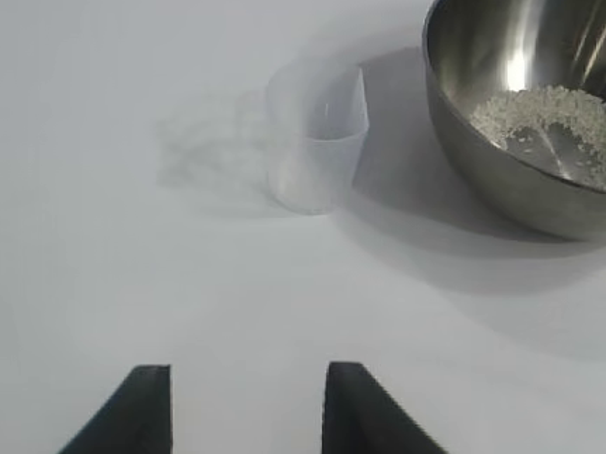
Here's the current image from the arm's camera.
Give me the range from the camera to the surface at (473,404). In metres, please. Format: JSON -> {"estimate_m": 0.392}
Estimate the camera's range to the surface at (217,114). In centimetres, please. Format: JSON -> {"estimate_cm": 51.1}
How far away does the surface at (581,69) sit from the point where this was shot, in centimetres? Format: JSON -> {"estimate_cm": 52.9}
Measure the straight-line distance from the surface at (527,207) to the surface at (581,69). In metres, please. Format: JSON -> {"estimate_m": 0.173}
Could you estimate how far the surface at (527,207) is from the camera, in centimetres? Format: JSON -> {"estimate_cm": 40.7}
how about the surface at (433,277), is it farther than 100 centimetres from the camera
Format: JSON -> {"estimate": false}
